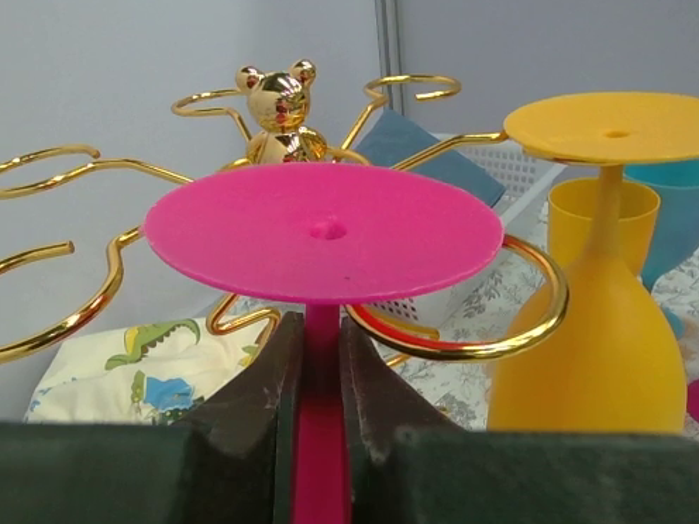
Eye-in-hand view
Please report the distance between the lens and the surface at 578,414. 230 millimetres from the camera.
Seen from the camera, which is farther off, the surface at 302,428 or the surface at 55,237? The surface at 55,237 is more distant.
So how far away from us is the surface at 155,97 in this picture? It's 572 millimetres away.
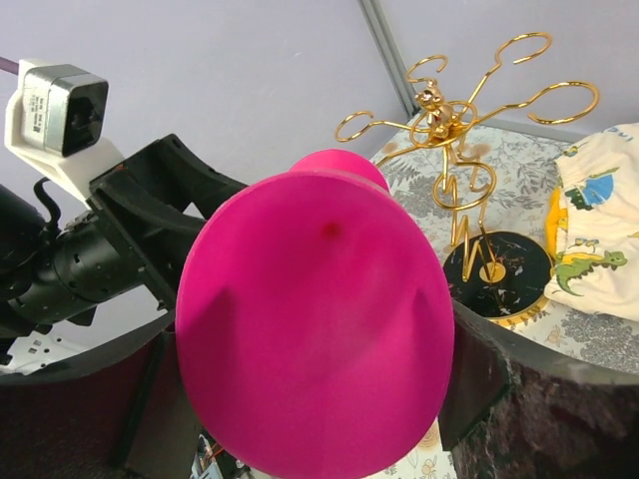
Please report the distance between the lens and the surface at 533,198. 630 millimetres from the camera.
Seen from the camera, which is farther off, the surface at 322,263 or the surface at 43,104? The surface at 43,104 is more distant.
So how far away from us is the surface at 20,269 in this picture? It's 237 millimetres away.
